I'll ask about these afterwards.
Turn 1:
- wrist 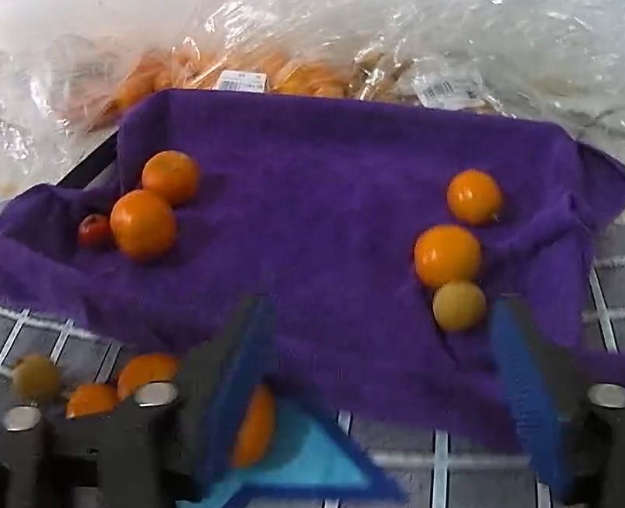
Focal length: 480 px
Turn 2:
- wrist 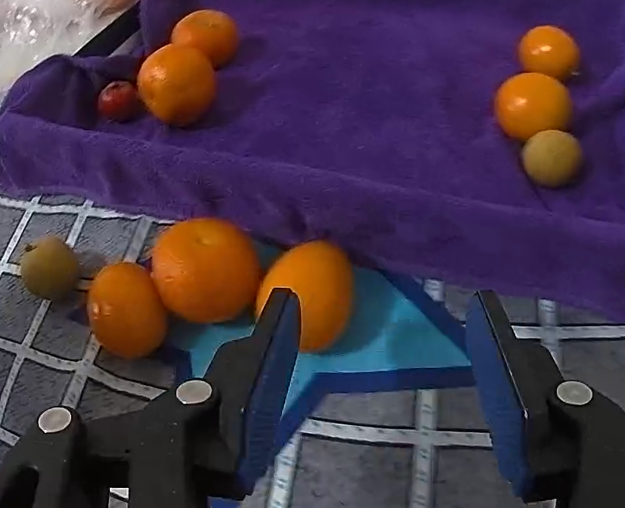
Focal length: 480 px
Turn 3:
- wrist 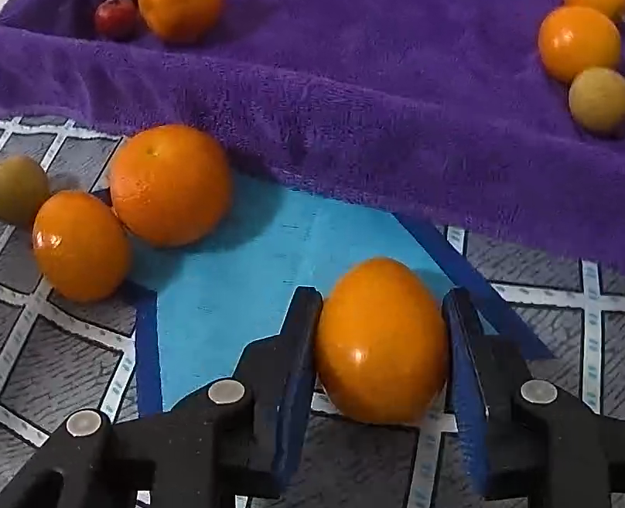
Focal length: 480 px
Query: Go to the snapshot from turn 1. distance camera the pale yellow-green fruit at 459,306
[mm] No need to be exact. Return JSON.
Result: {"value_mm": 212}
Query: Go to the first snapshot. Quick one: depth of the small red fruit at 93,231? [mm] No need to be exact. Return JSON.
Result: {"value_mm": 286}
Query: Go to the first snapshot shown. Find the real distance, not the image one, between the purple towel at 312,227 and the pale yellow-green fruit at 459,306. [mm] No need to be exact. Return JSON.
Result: {"value_mm": 109}
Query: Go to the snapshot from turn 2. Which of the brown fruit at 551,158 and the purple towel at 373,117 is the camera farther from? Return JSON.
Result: {"value": "purple towel"}
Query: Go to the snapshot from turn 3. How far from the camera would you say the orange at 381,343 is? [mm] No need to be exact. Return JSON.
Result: {"value_mm": 97}
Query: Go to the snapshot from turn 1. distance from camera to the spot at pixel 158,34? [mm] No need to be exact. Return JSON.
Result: {"value_mm": 499}
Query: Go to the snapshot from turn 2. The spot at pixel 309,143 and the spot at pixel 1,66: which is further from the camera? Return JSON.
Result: {"value": "spot at pixel 1,66"}
